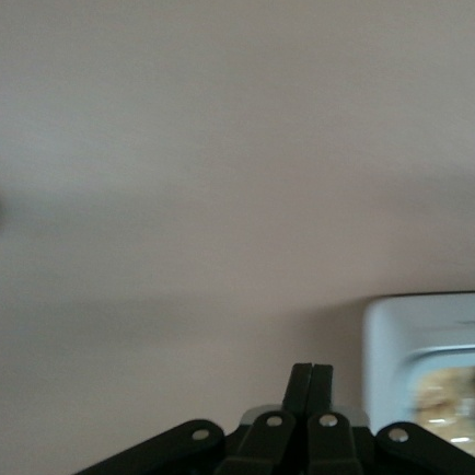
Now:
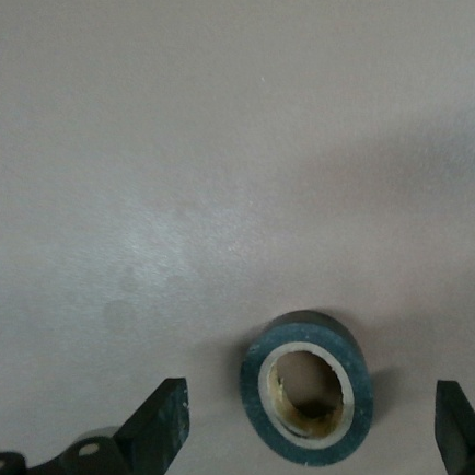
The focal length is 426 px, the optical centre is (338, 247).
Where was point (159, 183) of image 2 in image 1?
out of view
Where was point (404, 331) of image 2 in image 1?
[7, 197]
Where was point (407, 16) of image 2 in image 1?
[31, 19]
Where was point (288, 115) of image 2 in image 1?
out of view
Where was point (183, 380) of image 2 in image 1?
on the gripper
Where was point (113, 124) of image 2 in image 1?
out of view
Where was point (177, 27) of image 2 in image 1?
out of view
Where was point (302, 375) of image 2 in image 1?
out of view
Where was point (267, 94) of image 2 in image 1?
out of view
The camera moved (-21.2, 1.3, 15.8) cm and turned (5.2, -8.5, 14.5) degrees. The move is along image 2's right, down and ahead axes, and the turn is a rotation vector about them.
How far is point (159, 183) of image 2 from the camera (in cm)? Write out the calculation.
Same point in image 1: out of view, so can't triangulate
Depth: about 16.7 cm
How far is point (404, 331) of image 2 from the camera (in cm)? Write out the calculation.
Same point in image 1: (7, 197)
Lens distortion: small
Without the rotation = (7, 197) rotated by (-5.2, 8.5, -14.5) degrees = (100, 307)
Disparity in x = 100 - 404 = -304 px
Pixels from centre = 100 - 338 = -238 px
Depth = (focal length * move right - pixels from centre * move ahead) / disparity = (426 * (-21.2) - (-238) * 15.8) / (-304) = (-9031.2 - (-3760.4)) / (-304) = -5270.8 / (-304) = 17.3 cm
